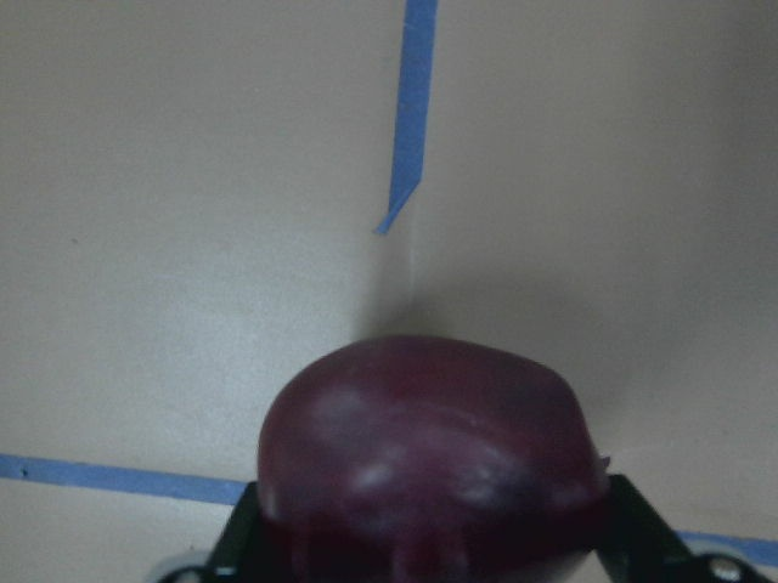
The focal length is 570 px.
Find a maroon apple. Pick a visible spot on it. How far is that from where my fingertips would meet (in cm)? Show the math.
Where the fingertips would meet: pixel (433, 494), depth ≈ 16.0 cm
Maroon apple: pixel (422, 458), depth ≈ 13.3 cm
Ahead = object depth - fingertip depth = 13.3 - 16.0 = -2.7 cm
Right of the fingertips ≈ -0.4 cm
Down from the fingertips ≈ -1.8 cm
Distance = sqrt(ahead^2 + right^2 + down^2) = sqrt((-2.7)^2 + (-0.4)^2 + (-1.8)^2) = 3.3 cm
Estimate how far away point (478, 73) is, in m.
0.176
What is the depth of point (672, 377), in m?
0.186
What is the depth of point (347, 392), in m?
0.141
